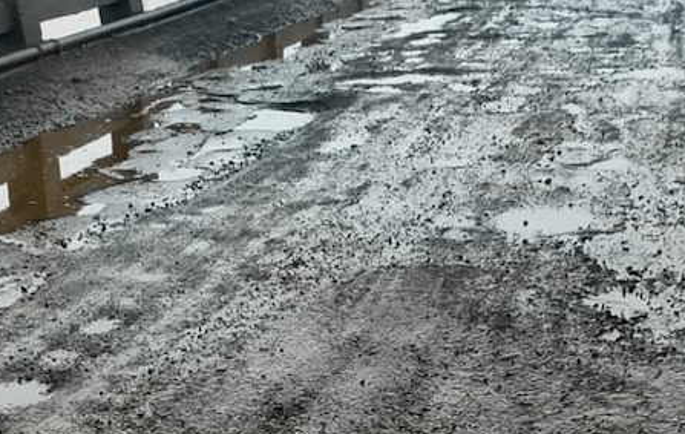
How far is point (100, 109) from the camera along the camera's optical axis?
7221mm

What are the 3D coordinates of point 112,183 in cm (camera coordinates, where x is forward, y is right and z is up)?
(553, -125, 18)

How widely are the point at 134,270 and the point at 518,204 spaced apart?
1.86 m

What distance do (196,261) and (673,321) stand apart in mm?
1967

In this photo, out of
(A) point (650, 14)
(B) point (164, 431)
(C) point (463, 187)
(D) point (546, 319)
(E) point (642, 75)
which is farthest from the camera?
(A) point (650, 14)

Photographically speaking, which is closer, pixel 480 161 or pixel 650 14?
pixel 480 161

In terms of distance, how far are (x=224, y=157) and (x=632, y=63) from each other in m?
3.49

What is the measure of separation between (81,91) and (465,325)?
4.75 m

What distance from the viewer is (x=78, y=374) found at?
3.46 metres

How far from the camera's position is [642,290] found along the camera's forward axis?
392 centimetres

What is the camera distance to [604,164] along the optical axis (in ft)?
17.8

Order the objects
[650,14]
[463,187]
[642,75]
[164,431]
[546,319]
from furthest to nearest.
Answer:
1. [650,14]
2. [642,75]
3. [463,187]
4. [546,319]
5. [164,431]

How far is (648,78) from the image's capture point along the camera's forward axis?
23.6 feet

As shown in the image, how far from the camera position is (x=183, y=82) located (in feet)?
26.3

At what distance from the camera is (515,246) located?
14.5 feet

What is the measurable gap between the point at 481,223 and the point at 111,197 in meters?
1.95

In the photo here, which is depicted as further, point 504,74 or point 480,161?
point 504,74

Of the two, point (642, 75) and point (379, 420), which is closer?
point (379, 420)

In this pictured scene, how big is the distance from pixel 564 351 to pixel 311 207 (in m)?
1.82

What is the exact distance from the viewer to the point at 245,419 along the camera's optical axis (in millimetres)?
3147

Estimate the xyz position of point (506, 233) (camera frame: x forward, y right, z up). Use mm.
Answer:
(4564, 740, -76)

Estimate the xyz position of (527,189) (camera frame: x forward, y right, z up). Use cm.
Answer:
(512, 94, 14)

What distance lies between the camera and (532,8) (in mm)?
10419
